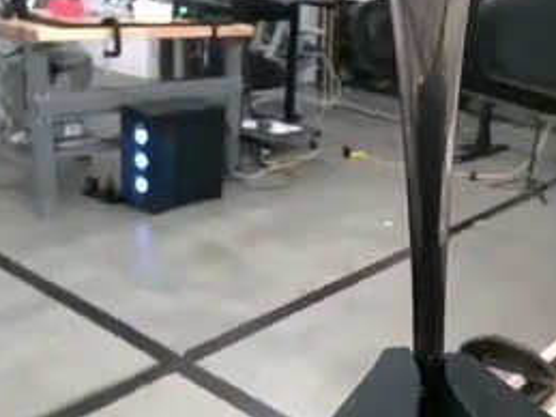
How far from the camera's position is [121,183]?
3.55 meters

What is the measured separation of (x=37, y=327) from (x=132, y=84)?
4.973ft

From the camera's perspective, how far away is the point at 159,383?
2109 mm

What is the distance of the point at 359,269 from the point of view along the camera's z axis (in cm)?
295.2

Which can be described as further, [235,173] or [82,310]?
[235,173]

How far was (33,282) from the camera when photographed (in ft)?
8.90

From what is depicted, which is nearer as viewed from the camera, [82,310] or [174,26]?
[82,310]

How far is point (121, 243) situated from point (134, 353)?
92.0 cm

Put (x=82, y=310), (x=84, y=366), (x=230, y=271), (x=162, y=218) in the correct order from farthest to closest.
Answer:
(x=162, y=218), (x=230, y=271), (x=82, y=310), (x=84, y=366)

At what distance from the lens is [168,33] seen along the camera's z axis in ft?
11.18

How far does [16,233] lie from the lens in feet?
10.36

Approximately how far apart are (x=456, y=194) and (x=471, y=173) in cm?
44.6

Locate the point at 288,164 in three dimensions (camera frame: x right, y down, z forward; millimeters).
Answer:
(78, -262, 4299)

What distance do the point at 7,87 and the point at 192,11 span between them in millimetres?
980

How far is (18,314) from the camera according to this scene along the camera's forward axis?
2.49 meters

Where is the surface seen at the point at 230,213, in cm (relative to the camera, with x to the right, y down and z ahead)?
(-22.2, 3.2, 351.2)

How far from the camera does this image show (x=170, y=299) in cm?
263.4

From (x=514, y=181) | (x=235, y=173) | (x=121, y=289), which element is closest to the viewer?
(x=121, y=289)

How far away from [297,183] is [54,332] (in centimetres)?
191.0

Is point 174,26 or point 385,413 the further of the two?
point 174,26

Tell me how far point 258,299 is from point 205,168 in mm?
1102

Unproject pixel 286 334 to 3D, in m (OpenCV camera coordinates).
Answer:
(0.034, 0.438, 2.413)

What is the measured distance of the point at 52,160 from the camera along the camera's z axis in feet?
10.94
